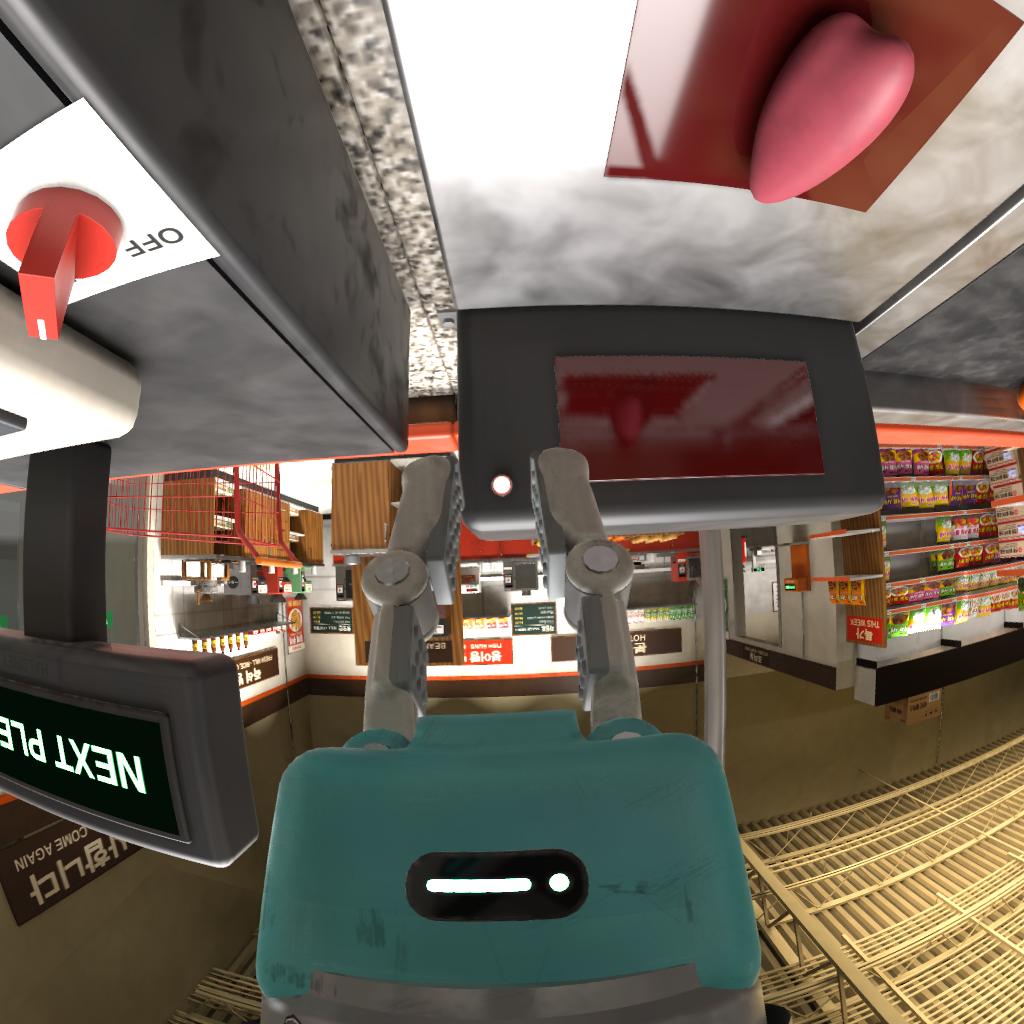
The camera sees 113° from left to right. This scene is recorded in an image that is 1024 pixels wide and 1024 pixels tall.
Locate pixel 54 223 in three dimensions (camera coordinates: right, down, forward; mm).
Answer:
(-109, -69, 76)

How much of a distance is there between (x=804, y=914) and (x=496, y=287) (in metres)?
6.119

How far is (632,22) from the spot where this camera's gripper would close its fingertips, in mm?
184

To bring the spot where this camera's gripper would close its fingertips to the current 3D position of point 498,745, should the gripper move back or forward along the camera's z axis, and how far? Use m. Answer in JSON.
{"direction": "back", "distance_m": 0.060}

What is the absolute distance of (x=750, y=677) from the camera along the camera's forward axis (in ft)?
24.501

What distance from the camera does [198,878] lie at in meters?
3.772

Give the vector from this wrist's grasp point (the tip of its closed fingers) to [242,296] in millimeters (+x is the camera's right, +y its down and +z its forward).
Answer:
(-90, -73, 33)

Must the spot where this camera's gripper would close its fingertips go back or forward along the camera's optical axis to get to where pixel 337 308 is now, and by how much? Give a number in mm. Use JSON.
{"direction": "forward", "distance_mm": 101}

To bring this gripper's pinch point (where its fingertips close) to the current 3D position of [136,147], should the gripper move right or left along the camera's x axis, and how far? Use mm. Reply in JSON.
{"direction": "left", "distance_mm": 82}

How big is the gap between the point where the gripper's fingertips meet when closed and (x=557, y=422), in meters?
0.238

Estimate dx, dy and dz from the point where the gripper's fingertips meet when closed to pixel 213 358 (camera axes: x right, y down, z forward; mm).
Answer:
(-127, -66, 75)

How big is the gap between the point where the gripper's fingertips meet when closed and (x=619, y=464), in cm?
23.6

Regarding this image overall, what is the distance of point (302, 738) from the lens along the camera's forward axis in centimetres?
709.4

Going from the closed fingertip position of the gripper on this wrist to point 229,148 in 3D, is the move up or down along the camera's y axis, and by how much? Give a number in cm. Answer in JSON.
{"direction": "up", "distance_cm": 10.6}

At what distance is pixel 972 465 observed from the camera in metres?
3.981

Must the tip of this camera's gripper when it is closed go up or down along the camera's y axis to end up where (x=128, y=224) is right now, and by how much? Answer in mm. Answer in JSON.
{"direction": "up", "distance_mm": 77}

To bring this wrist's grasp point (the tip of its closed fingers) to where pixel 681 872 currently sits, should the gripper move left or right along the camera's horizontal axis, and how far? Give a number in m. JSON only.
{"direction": "right", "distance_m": 0.021}

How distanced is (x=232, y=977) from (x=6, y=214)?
22.698ft

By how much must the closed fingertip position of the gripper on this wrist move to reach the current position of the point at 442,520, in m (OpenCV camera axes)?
(-0.011, 0.003, -0.014)

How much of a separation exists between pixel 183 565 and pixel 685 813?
546.3 centimetres
